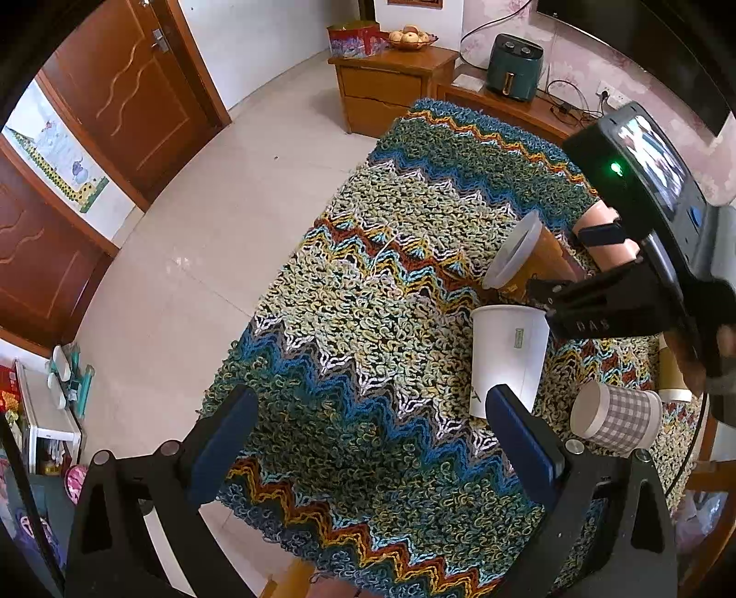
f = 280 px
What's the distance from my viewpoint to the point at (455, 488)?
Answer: 0.208 m
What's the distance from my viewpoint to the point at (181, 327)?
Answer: 1.019 m
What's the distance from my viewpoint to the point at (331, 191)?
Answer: 1.175 m
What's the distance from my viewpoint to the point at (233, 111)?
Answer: 1.509 m
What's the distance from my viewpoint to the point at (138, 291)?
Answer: 1.108 m
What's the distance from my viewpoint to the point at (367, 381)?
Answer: 0.250 m
